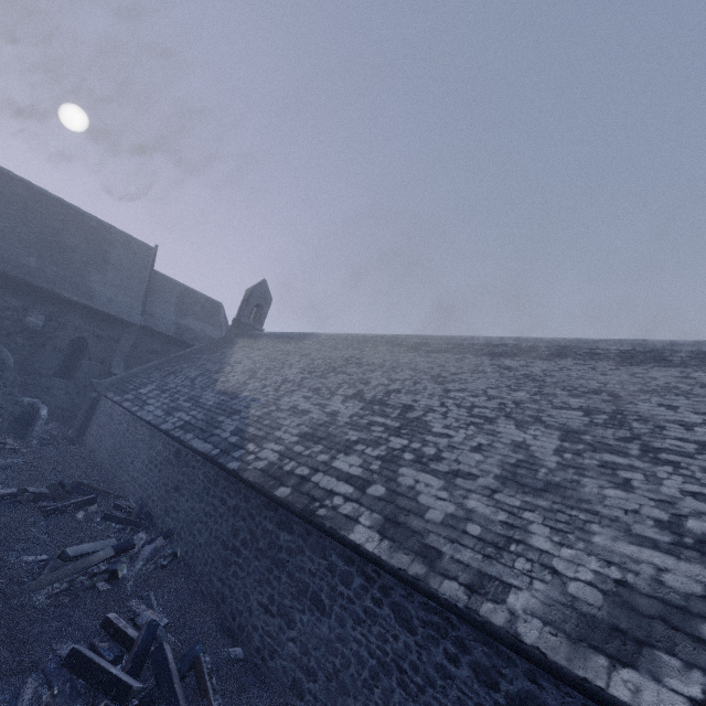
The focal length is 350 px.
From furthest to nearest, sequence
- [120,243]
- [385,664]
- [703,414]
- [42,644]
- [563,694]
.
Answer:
1. [120,243]
2. [703,414]
3. [42,644]
4. [385,664]
5. [563,694]

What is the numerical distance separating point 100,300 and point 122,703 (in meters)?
21.7

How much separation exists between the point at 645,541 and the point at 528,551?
142cm

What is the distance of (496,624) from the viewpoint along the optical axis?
3.97m

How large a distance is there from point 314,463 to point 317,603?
262 cm

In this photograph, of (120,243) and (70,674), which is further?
(120,243)

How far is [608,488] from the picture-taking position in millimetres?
5449

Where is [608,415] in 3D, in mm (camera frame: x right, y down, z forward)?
(5236, 1278, 7238)

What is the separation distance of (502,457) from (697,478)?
2.71 m

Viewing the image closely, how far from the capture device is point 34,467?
43.2ft

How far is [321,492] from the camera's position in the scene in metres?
6.84

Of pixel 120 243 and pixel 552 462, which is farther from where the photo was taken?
pixel 120 243

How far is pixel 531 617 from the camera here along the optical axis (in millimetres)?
3975

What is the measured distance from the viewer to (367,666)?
16.1 ft

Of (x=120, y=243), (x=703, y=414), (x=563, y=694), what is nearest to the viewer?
(x=563, y=694)

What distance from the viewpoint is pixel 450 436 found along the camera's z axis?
768 cm

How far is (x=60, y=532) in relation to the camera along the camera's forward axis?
8477 millimetres

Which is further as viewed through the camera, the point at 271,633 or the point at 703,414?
the point at 703,414

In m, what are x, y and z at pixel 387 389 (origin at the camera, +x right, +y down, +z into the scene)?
(1.05, 1.11, 10.64)

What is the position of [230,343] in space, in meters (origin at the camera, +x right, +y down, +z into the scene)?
(-7.68, -0.59, 22.05)

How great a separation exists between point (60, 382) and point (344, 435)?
1955cm

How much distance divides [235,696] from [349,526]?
294 cm

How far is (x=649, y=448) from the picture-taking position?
6.07 m
